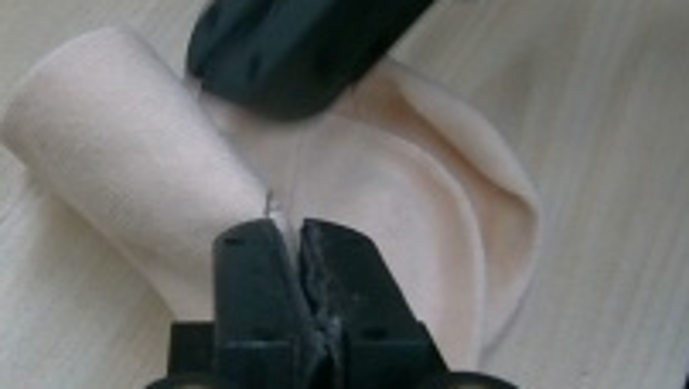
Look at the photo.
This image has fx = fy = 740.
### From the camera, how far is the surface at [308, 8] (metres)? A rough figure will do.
Depth: 0.12 m.

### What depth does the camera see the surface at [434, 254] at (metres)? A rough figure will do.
Estimated at 0.17 m.

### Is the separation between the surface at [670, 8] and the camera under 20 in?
yes

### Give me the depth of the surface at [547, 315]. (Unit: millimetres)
Estimated at 173 mm.

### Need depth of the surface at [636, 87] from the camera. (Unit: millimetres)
Depth: 212 mm.

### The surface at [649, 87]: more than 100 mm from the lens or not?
yes

